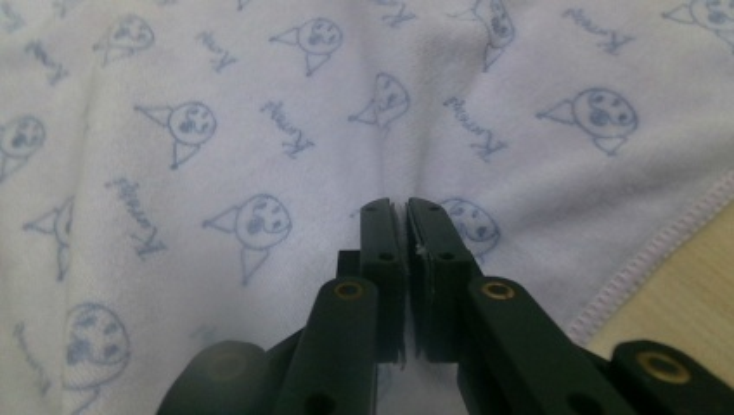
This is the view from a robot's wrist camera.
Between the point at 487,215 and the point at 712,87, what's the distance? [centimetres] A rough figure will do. 9 cm
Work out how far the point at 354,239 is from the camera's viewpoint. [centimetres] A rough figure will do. 12 cm
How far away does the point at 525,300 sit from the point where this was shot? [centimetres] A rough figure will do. 7 cm
